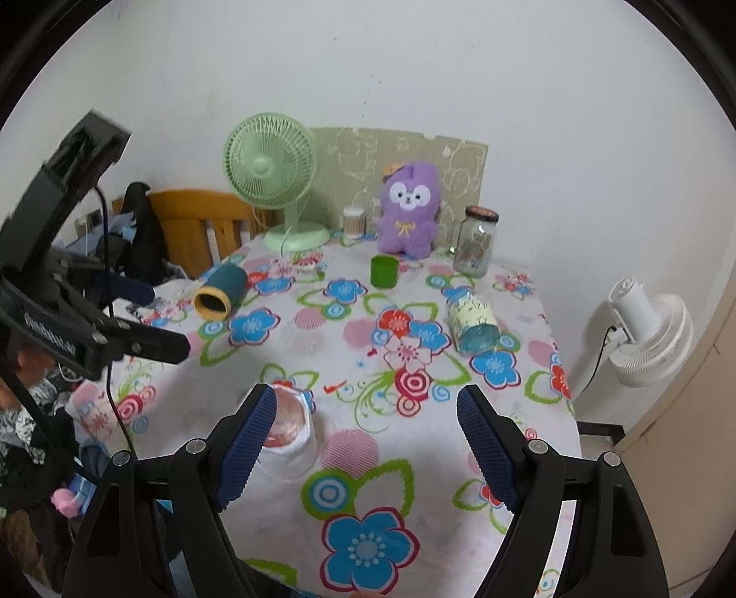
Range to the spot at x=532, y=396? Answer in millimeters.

about 324 millimeters

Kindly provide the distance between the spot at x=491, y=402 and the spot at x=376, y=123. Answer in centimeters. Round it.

about 64 centimeters

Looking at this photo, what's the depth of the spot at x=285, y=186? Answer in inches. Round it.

about 20 inches

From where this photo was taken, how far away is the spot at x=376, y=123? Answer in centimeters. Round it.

about 57 centimeters

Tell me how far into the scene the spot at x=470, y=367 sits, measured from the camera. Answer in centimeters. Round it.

about 37 centimeters

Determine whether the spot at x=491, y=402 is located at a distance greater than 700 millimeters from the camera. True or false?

false

